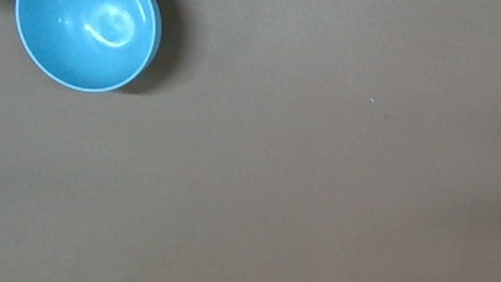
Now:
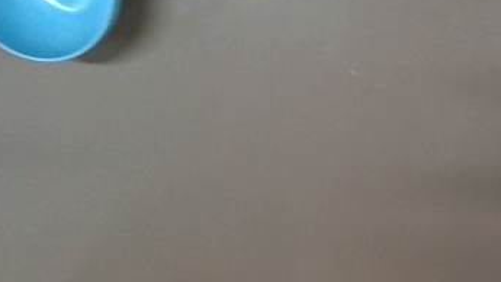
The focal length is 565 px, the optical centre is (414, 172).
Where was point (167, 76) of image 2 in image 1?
[201, 105]
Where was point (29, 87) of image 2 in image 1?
[75, 116]
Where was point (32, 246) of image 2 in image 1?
[71, 265]
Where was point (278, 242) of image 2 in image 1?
[300, 261]
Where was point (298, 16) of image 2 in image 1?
[321, 49]
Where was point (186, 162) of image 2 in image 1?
[216, 185]
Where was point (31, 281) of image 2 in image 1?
out of view
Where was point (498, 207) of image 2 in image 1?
out of view
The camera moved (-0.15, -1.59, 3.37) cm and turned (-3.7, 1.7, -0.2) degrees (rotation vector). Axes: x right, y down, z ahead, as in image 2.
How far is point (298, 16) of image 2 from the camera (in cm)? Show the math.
Same point in image 1: (321, 49)
Lens distortion: small
With the camera's turn undone = (321, 49) rotated by (3.7, -1.7, 0.2) degrees = (303, 9)
Disparity in y = 9 - 16 = -7 px, too small to triangulate
Depth by eye ≈ 54.3 cm
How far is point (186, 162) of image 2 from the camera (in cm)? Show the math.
Same point in image 1: (216, 185)
Lens distortion: small
With the camera's turn undone = (216, 185) rotated by (3.7, -1.7, 0.2) degrees = (197, 148)
Disparity in y = 148 - 162 = -14 px
Pixels from centre = 148 - 172 = -24 px
Depth = (focal length × move down - pixels from centre × move ahead) / disparity = (565 × (-1.59) - (-24) × 3.37) / (-14) = (-898.35 - (-80.88)) / (-14) = -817.47 / (-14) = 58.4 cm
